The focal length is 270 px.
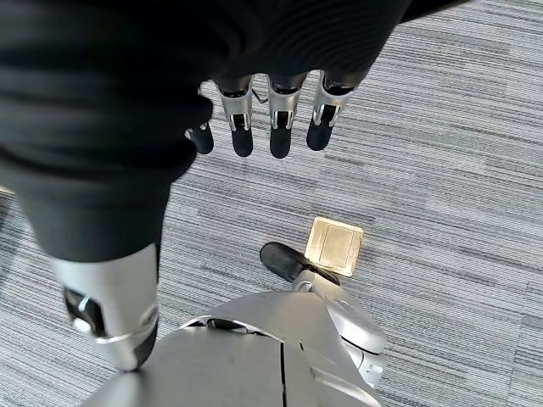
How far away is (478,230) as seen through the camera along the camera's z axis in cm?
56.1

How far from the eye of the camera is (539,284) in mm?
535

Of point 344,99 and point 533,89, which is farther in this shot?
point 533,89

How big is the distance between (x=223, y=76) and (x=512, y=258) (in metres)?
0.718

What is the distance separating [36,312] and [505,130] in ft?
3.803

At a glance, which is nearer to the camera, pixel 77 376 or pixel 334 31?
pixel 334 31

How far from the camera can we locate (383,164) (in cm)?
60.2

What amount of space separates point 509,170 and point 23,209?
78.4 cm

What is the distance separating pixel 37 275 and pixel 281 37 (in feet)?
2.723

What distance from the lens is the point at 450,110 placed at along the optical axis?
1.978ft

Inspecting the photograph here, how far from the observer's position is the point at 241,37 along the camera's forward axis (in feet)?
0.201

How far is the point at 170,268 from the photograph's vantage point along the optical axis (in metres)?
0.612

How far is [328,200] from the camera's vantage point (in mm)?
605

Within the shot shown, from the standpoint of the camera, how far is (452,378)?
0.534 metres

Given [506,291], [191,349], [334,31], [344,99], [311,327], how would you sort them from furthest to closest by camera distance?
[506,291], [311,327], [344,99], [191,349], [334,31]

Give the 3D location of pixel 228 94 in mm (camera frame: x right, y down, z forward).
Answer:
(-15, -62, 137)

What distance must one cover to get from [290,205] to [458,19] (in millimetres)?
610

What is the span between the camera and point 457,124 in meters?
0.596

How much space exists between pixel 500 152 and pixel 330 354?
0.672m

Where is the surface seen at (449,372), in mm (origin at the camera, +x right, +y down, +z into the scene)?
(383, 314, 536)

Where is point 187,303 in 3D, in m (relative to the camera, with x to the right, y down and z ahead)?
(-0.156, 0.192, 0.592)

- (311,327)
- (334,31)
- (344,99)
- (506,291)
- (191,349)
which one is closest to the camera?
(334,31)
